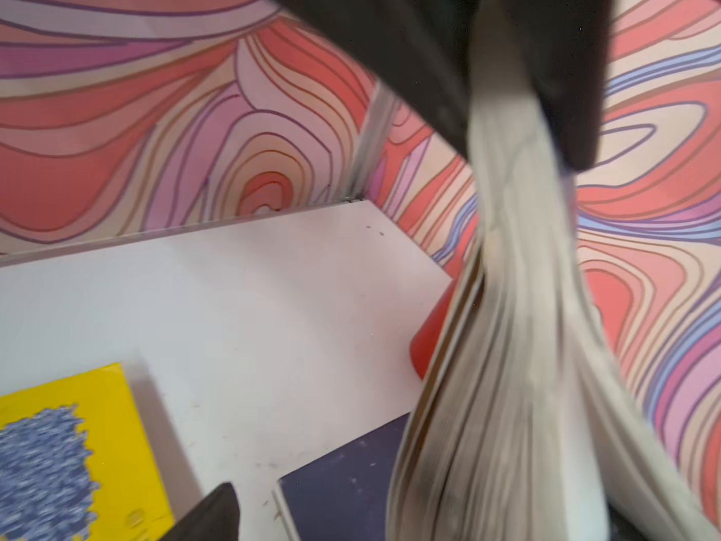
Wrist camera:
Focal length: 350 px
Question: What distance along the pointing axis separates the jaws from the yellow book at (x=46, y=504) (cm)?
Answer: Around 6.1 centimetres

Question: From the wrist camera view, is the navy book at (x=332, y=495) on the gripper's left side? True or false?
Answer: True

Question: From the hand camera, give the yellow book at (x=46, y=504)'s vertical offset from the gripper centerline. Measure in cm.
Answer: 9.2 centimetres down

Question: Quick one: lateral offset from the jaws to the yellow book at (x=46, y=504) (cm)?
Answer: 20.0 centimetres to the left

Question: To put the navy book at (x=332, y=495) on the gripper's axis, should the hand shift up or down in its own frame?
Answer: Down

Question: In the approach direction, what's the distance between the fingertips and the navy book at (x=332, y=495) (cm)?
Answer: Around 12.4 centimetres

